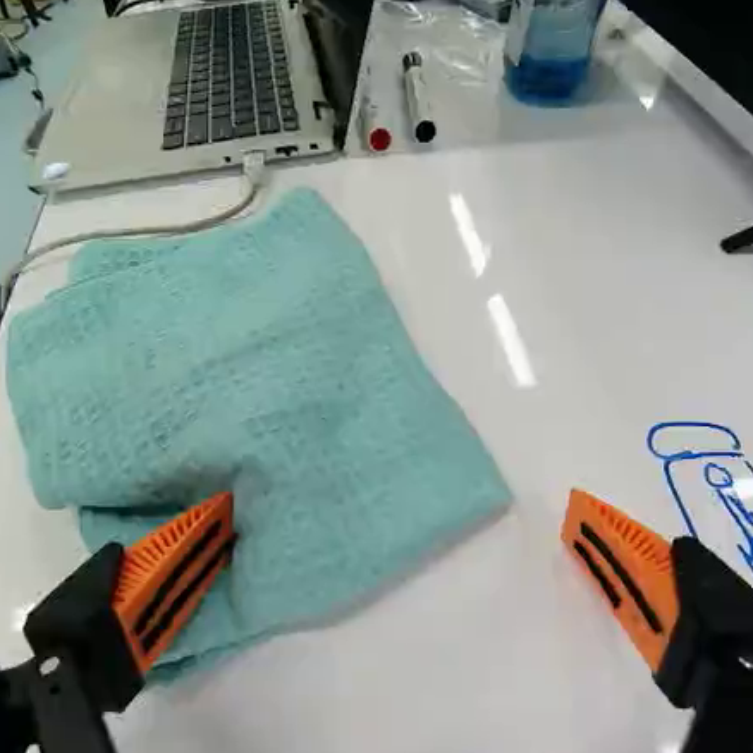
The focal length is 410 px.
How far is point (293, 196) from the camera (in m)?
0.258
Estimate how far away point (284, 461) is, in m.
0.166
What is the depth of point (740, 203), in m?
0.283
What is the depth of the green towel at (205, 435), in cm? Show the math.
Real size: about 16.4 cm
Endpoints: (79, 512), (400, 318)
Apparent size = sqrt((400 - 79)^2 + (512 - 318)^2) = 375 px
Depth = focal length * real size / apparent size = 410 * 16.4 / 375 = 17.9 cm
